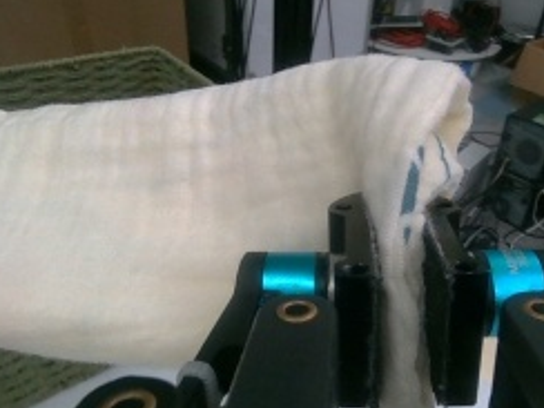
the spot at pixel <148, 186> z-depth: 0.13 m
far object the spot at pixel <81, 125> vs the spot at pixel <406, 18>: the spot at pixel <406, 18>
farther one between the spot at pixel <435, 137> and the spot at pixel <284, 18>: the spot at pixel <284, 18>
